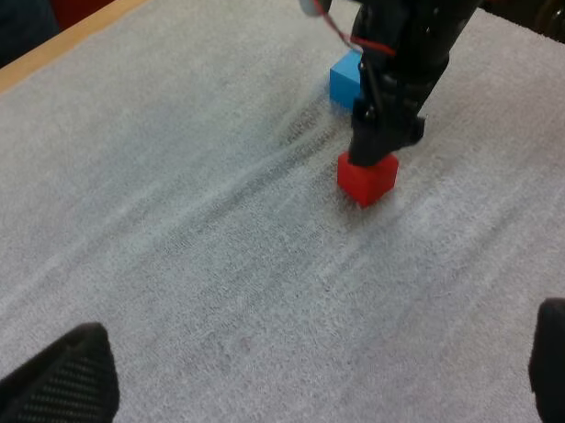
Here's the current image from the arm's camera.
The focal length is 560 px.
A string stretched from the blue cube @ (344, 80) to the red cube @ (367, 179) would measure 5 in.
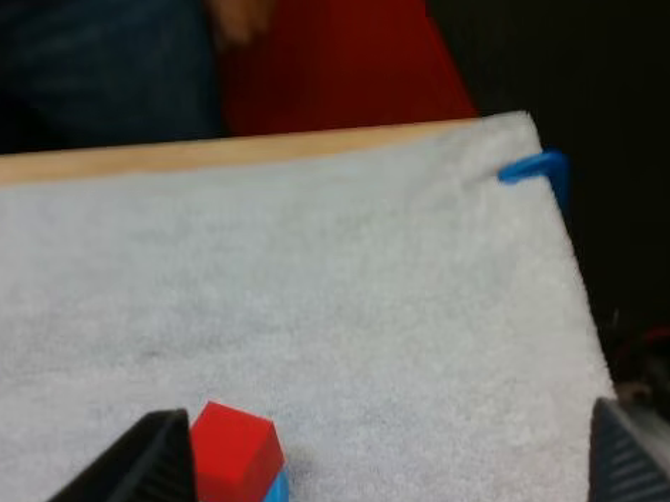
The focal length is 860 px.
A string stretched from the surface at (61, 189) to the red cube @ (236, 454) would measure 15 in.
